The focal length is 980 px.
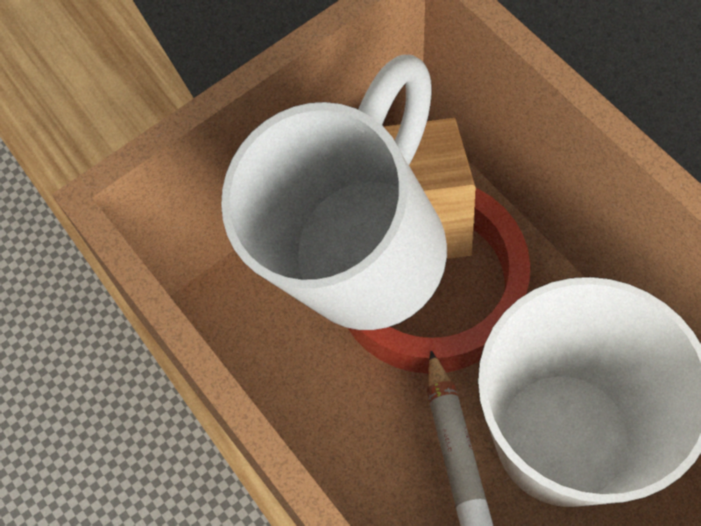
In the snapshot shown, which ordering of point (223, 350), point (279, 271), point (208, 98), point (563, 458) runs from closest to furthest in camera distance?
point (279, 271) < point (208, 98) < point (563, 458) < point (223, 350)

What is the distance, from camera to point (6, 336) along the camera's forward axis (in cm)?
130.7

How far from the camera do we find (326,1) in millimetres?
579

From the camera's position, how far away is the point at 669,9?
22.23 inches

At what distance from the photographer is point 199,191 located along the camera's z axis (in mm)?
446

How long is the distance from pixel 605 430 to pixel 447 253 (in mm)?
111

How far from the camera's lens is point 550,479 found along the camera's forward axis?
452 mm

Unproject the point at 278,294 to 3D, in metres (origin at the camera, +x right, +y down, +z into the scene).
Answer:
(-0.037, 0.016, 0.501)

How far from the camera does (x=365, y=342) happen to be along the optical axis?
0.475 m

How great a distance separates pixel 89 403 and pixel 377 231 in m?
0.933

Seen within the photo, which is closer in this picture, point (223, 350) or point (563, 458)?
point (563, 458)

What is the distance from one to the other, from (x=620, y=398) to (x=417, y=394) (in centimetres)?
9.5

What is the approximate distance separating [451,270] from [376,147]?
0.146 metres

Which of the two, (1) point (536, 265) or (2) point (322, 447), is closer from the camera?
(2) point (322, 447)

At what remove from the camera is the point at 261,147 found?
1.171ft

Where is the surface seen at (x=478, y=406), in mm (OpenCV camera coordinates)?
(62, 69, 472)

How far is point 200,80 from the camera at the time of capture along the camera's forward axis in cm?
56.1
